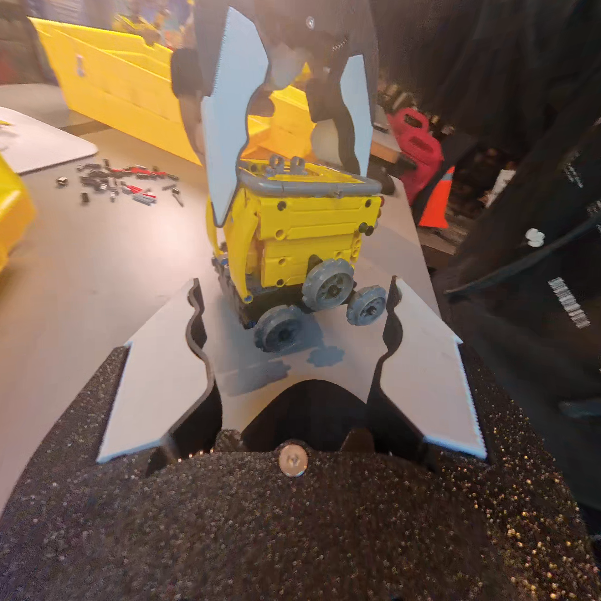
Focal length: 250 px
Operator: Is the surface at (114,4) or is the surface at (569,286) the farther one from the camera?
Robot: The surface at (114,4)
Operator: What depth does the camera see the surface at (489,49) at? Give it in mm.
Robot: About 260 millimeters
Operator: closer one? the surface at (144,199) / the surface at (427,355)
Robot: The surface at (427,355)
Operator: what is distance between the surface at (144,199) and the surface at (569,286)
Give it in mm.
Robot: About 456 millimeters
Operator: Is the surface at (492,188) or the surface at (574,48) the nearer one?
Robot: The surface at (574,48)
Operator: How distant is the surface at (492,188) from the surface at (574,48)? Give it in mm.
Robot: About 3690 millimeters
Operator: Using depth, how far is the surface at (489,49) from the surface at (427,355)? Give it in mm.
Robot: About 362 millimeters
